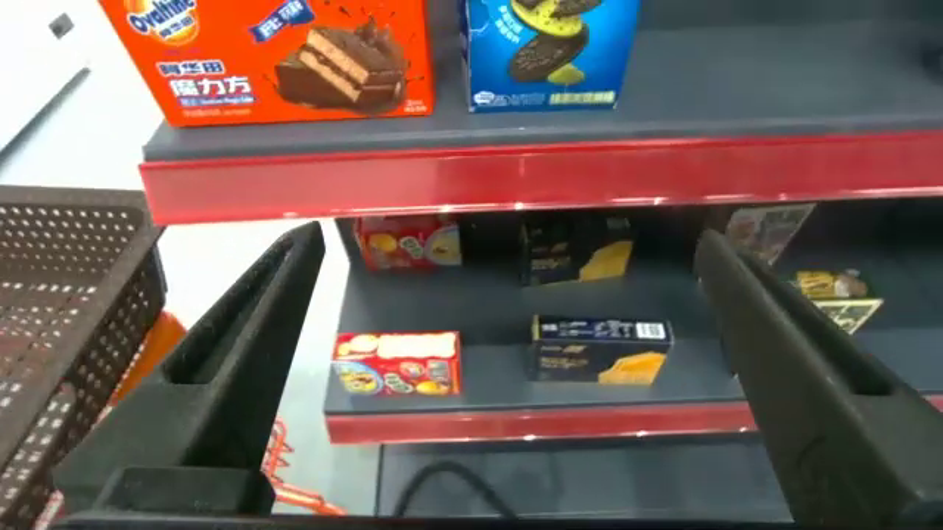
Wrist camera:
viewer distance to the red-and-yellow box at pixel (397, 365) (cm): 57.8
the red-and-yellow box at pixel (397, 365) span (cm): 14.9
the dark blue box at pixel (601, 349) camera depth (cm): 58.1
